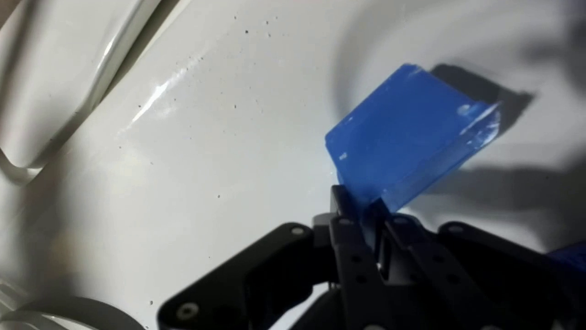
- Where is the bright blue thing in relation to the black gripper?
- The blue thing is at the tips of the black gripper's fingers.
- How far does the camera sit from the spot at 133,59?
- Depth: 22.6 cm.
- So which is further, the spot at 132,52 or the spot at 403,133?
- The spot at 132,52 is further.
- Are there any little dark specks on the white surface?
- Yes, there are a few small dark specks on the white surface.
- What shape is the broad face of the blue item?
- Roughly rectangular
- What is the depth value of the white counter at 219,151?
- Depth: 21.9 cm.
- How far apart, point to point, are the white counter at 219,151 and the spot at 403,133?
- Straight line: 11.9 cm.
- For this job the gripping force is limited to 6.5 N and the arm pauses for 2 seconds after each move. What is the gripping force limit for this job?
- The gripping force limit is 6.5 N.
